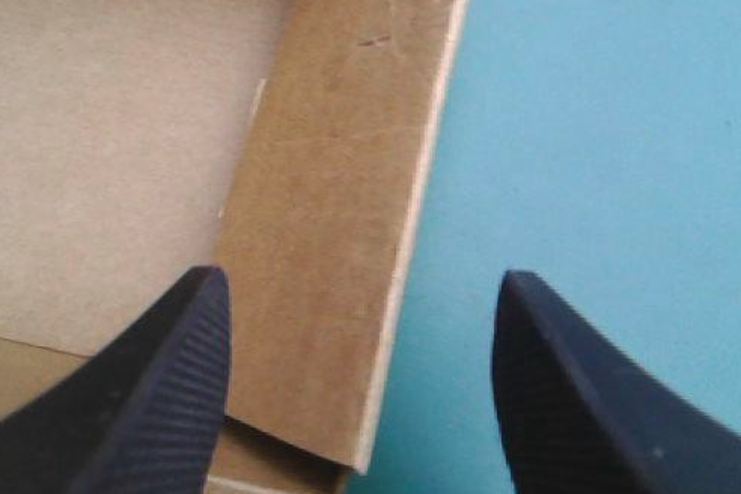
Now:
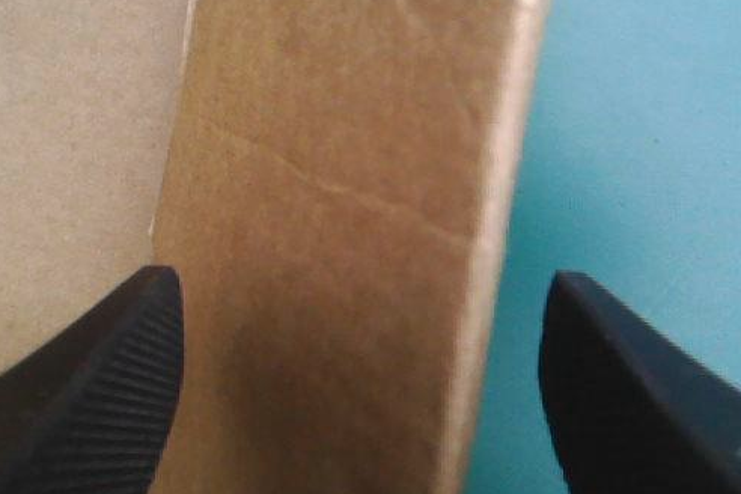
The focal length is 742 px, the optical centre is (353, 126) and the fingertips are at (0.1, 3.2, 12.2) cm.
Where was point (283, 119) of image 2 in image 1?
[326, 119]
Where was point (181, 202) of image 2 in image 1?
[250, 188]
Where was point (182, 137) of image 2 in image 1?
[251, 155]
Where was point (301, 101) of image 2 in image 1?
[338, 106]
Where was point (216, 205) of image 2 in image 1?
[277, 177]
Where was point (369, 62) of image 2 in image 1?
[379, 79]
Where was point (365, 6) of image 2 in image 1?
[377, 58]
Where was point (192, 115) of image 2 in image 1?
[258, 142]
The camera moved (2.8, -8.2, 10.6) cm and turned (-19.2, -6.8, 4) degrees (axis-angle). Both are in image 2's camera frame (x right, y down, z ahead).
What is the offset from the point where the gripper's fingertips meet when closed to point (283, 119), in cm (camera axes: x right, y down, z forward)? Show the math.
In image 1: (326, 119)
Lens distortion: small
Without the rotation = (326, 119) rotated by (19.2, 6.8, -4) degrees = (406, -142)
Disparity in y = -142 - 119 = -261 px
Pixels from centre = -142 - 126 = -268 px
Depth = (focal length * move down - pixels from centre * move ahead) / disparity = (742 * (-8.2) - (-268) * 10.6) / (-261) = (-6084.4 - (-2840.8)) / (-261) = -3243.6 / (-261) = 12.4 cm
Right of the camera = (x - centre x) * depth / focal length = (283 - 353) * 12.4 / 742 = -1.2 cm
Down from the camera = (y - centre y) * depth / focal length = (119 - 126) * 12.4 / 742 = -0.1 cm
From the fingertips = (right, down, depth) - fingertips = (-1.2, -0.1, 12.4) - (0.1, 3.2, 12.2) = (-1.3, -3.3, 0.2) cm
If I closed now, would that point be between the fingertips? no
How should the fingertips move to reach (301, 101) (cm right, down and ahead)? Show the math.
In image 1: (338, 106)
Lens distortion: small
Without the rotation = (338, 106) rotated by (19.2, 6.8, -4) degrees = (418, -158)
Disparity in y = -158 - 101 = -259 px
Pixels from centre = -158 - 126 = -284 px
Depth = (focal length * move down - pixels from centre * move ahead) / disparity = (742 * (-8.2) - (-284) * 10.6) / (-259) = (-6084.4 - (-3010.4)) / (-259) = -3074 / (-259) = 11.9 cm
Right of the camera = (x - centre x) * depth / focal length = (301 - 353) * 11.9 / 742 = -0.8 cm
Down from the camera = (y - centre y) * depth / focal length = (101 - 126) * 11.9 / 742 = -0.4 cm
From the fingertips = (right, down, depth) - fingertips = (-0.8, -0.4, 11.9) - (0.1, 3.2, 12.2) = (-0.9, -3.6, -0.3) cm
If I closed now, would that point be between the fingertips? no
